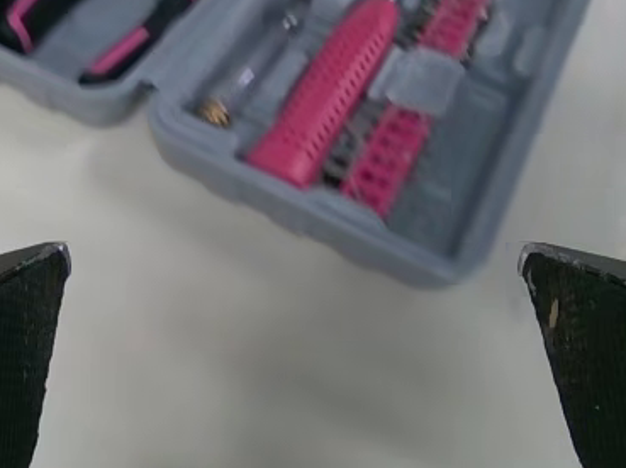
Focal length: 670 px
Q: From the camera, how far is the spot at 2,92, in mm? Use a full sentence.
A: The camera is separated from the spot at 2,92 by 233 mm.
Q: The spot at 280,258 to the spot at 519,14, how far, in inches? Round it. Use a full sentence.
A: The segment joining the spot at 280,258 and the spot at 519,14 has a length of 6 in.
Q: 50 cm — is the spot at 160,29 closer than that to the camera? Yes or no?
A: yes
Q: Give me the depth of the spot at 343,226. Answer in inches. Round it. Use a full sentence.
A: The distance from the camera to the spot at 343,226 is 8 in.
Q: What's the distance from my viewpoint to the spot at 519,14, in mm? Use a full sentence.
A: The spot at 519,14 sits 288 mm from the camera.
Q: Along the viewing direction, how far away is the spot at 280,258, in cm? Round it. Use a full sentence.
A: The range from the camera to the spot at 280,258 is 22 cm.
